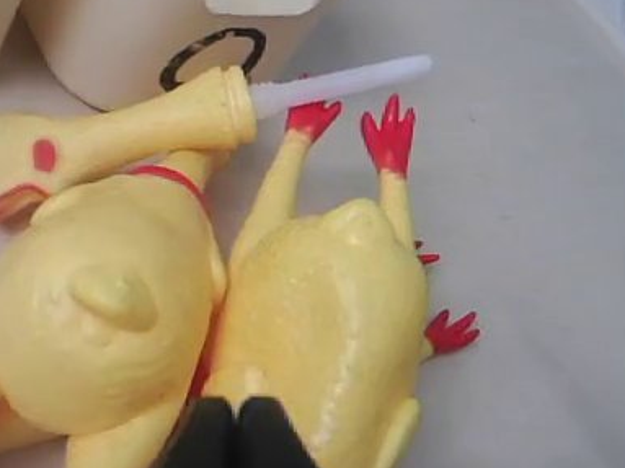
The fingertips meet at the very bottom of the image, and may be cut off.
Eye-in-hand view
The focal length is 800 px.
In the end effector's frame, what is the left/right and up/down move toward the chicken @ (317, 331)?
Shift 3.0 cm right and 6.1 cm down.
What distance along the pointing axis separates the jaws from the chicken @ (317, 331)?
About 15.7 cm along the axis.
